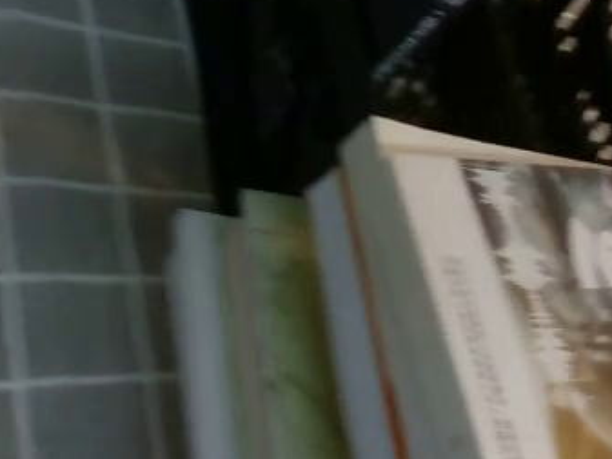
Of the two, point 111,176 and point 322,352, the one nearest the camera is point 322,352.
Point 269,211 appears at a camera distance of 38 centimeters.
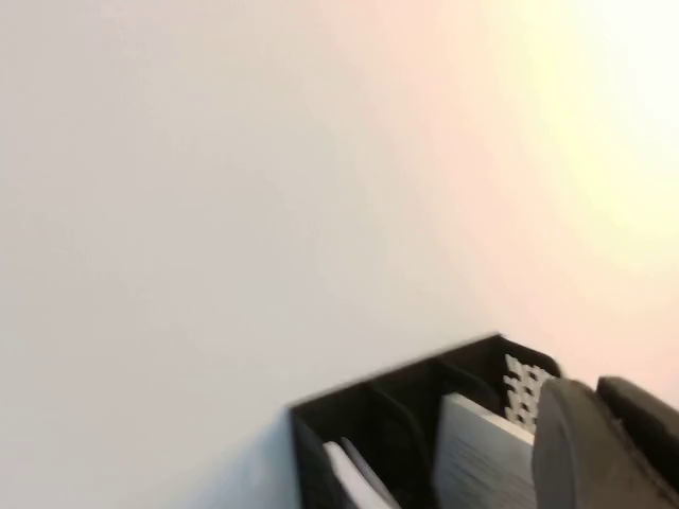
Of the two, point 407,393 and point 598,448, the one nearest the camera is point 598,448.
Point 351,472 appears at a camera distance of 48 centimeters.
